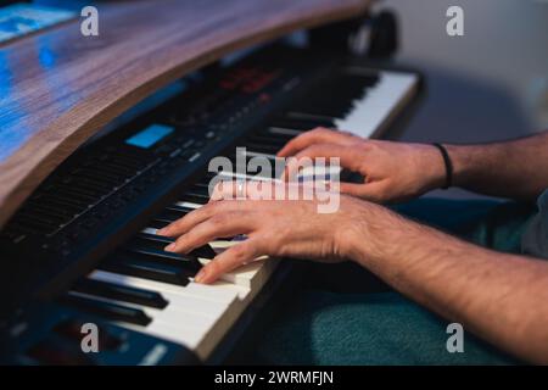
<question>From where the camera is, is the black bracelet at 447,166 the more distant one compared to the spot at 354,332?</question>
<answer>Yep</answer>
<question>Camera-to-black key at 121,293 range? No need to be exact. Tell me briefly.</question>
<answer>Its depth is about 85 cm.</answer>
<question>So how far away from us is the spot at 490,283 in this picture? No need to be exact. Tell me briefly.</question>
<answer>Looks like 84 cm.</answer>
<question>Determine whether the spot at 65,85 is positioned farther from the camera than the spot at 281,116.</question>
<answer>Nope</answer>
